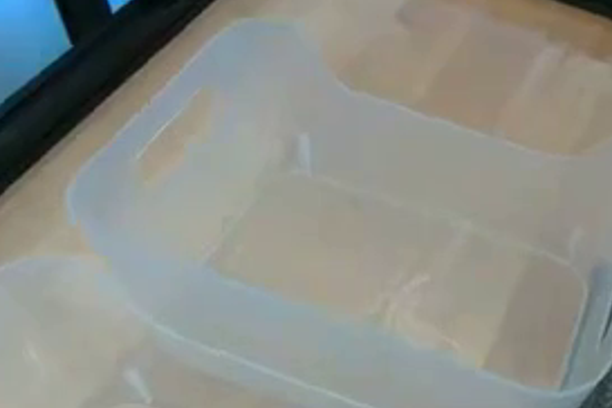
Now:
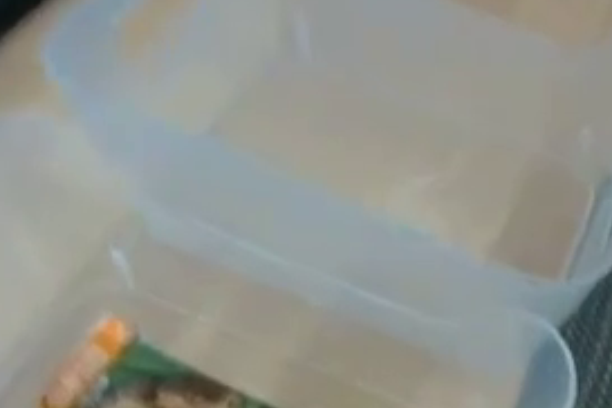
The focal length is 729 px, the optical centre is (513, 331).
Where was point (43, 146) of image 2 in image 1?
[62, 274]
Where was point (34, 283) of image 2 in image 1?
[54, 407]
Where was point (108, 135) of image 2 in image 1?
[126, 271]
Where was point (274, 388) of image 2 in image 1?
out of view
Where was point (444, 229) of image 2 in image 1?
[445, 332]
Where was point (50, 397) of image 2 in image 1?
out of view
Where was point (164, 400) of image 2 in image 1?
out of view
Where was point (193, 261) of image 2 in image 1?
[205, 376]
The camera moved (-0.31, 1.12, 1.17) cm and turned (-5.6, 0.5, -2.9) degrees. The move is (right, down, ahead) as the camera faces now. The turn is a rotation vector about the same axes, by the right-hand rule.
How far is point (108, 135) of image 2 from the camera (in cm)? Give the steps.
Match in image 1: (126, 271)
Lens distortion: small
With the camera's turn undone = (126, 271) rotated by (5.6, -0.5, 2.9) degrees = (118, 178)
Parallax in y = 178 - 135 = 43 px
Pixels from centre = 178 - 331 = -153 px
Depth = (focal length × move down - pixels from centre × move ahead) / parallax = (729 × 1.12 - (-153) × 1.17) / 43 = (816.48 - (-179.01)) / 43 = 995.49 / 43 = 23.2 cm
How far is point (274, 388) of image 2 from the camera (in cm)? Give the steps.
Match in image 1: out of view, so can't triangulate
Depth by eye ≈ 27.0 cm
